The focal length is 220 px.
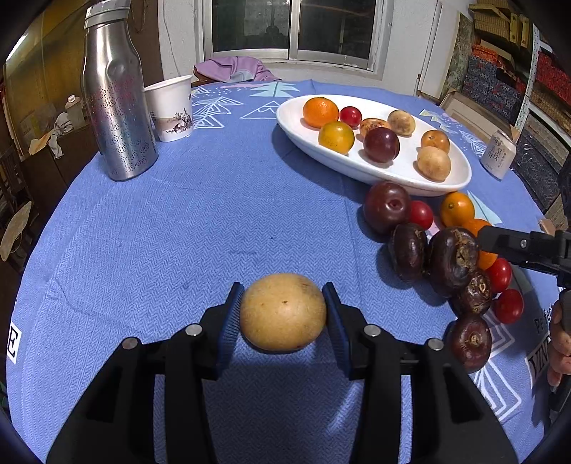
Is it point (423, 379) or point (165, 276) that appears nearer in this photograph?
point (423, 379)

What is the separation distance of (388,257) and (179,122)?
28.4 cm

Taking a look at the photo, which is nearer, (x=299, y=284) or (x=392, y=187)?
(x=299, y=284)

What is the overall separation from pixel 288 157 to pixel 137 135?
0.168 meters

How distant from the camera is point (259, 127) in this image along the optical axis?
0.885 feet

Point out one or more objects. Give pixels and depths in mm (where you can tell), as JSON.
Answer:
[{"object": "steel bottle", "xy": [116, 96]}, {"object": "blue patterned tablecloth", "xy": [214, 221], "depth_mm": 162}]

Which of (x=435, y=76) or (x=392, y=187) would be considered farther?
(x=435, y=76)

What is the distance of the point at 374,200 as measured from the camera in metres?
0.146

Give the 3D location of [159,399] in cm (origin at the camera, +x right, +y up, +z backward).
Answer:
(-6.7, -9.0, -8.0)

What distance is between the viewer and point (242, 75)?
81.1 cm

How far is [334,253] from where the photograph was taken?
14.8cm

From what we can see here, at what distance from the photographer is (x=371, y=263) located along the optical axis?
0.143 metres

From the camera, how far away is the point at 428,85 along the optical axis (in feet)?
3.300

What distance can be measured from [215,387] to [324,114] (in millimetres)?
285

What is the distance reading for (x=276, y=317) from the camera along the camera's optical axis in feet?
0.301

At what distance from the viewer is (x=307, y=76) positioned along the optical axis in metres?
1.078

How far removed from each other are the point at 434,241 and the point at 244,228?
132 mm

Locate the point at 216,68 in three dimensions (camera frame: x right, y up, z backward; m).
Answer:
(-0.315, 0.800, -0.793)
